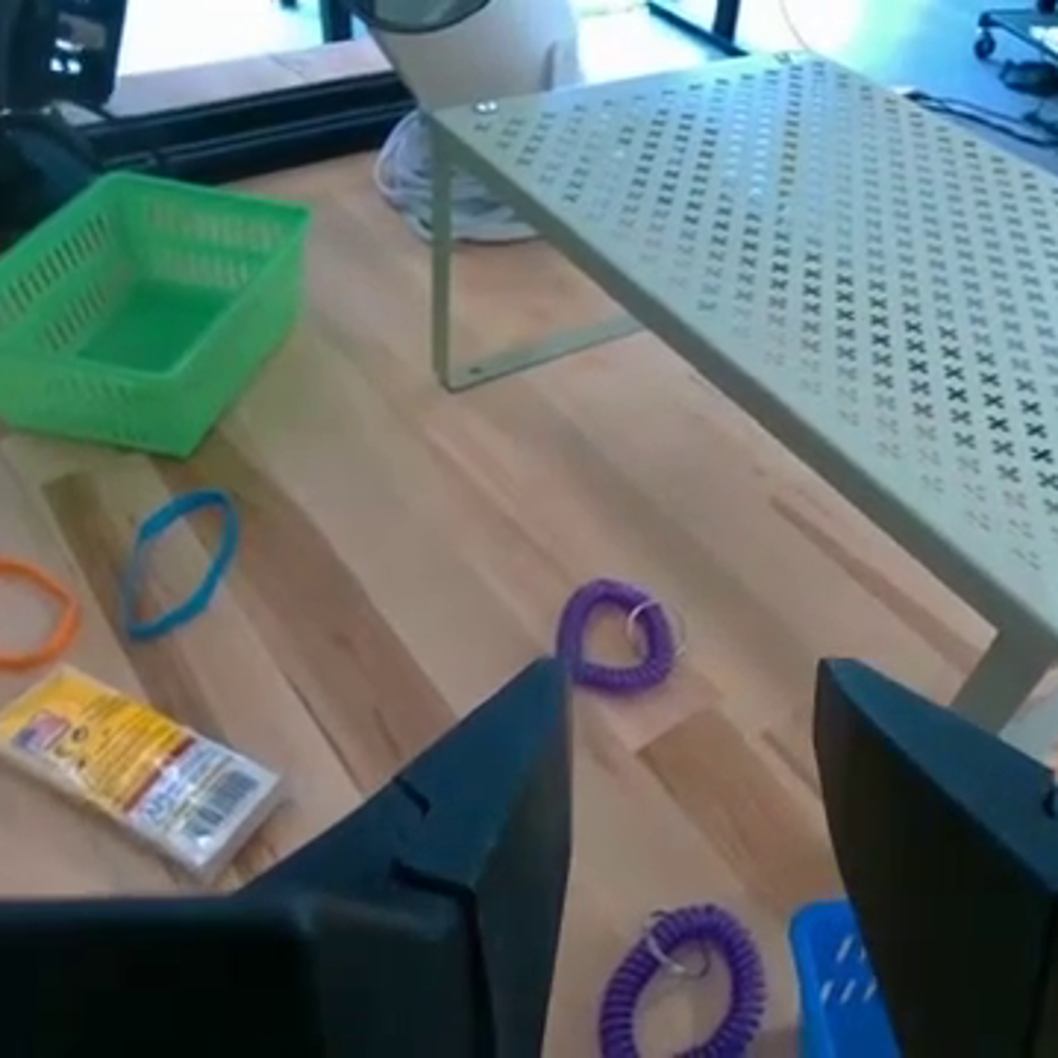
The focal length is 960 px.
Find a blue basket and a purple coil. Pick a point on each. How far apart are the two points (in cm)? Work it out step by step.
Blue basket: at (841, 1000), depth ≈ 24.3 cm
Purple coil: at (606, 592), depth ≈ 39.1 cm
Gap in the image plane ≈ 11.4 cm
Depth gap = 39.1 - 24.3 = 14.8 cm
Straight-line distance = sqrt(gap in the image plane^2 + depth gap^2) = sqrt(11.4^2 + 14.8^2) = 18.7 cm
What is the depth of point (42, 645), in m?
0.35
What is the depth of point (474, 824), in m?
0.07
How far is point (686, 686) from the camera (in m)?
0.37
